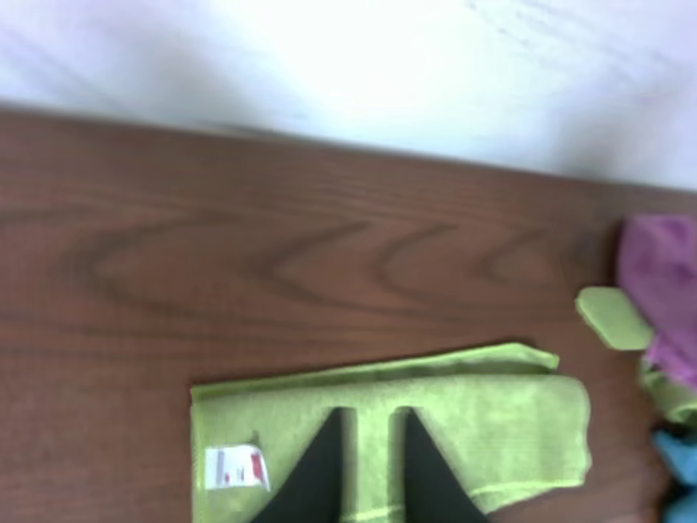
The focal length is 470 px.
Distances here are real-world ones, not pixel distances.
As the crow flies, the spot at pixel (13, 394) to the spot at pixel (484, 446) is 29.8cm.
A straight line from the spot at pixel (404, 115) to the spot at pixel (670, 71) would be 23.0cm long.
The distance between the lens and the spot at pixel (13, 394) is 25.6cm.
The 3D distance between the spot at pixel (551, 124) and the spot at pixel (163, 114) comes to 33.9cm.
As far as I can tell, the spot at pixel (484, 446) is 34.2cm from the camera.
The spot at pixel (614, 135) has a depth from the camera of 47.0cm.
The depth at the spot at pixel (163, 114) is 35.1cm.
